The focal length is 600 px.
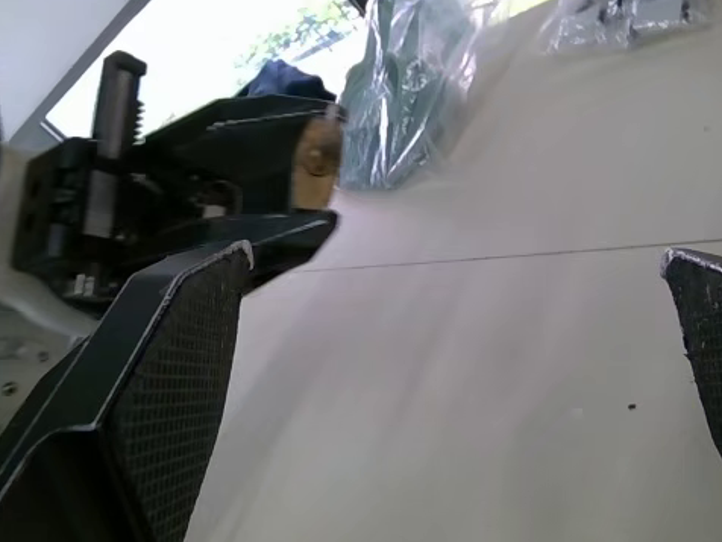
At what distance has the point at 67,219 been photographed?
16.1cm

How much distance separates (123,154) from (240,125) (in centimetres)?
4.0

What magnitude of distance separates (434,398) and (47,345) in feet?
0.620

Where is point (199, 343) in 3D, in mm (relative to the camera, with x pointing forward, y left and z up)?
(78, 21, -9)

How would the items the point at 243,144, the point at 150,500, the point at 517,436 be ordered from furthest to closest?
the point at 517,436 → the point at 243,144 → the point at 150,500

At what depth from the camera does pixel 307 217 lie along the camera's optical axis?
0.477ft

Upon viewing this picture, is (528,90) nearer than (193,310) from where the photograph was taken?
No

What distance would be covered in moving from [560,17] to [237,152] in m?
0.428

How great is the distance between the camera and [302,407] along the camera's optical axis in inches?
16.22

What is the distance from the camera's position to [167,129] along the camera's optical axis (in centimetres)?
16.5

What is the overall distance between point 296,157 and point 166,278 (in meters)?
0.075

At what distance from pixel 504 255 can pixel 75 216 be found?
264 millimetres

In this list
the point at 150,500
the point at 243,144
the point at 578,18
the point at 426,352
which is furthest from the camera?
the point at 578,18

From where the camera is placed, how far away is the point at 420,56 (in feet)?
1.782

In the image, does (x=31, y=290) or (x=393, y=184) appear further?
(x=393, y=184)

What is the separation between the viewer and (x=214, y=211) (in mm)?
179

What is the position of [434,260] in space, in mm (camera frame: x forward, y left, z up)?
(424, -52, 8)

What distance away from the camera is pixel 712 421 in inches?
3.43

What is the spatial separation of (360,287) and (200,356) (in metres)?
0.401

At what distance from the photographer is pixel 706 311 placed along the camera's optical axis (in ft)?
0.292

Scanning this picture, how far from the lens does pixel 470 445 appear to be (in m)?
0.281

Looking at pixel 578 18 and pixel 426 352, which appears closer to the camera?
pixel 426 352

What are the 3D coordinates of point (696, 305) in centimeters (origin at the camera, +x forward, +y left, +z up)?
(9.2, -5.2, -0.5)
